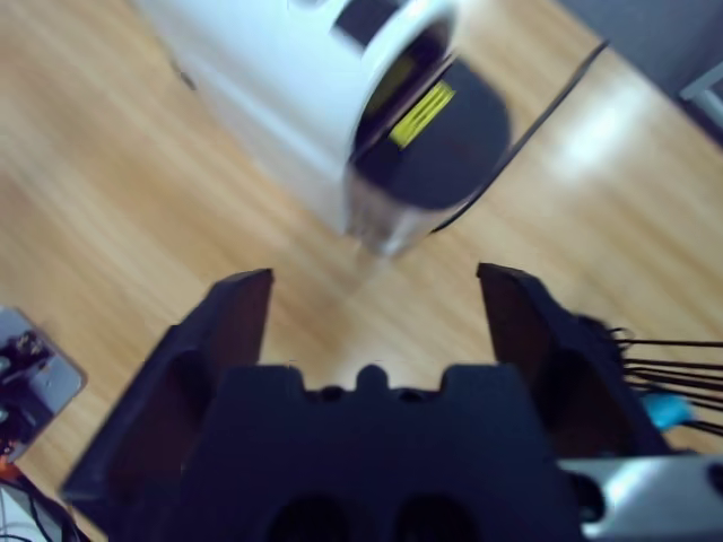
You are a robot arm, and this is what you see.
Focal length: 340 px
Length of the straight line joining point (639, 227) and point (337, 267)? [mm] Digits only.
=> 357
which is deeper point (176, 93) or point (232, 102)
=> point (176, 93)
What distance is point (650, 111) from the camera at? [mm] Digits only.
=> 411
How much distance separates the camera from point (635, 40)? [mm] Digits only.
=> 1319
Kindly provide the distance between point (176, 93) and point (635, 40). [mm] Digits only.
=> 1792
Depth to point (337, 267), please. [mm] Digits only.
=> 354
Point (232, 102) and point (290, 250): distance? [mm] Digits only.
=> 149
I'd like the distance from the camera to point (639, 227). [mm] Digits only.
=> 391
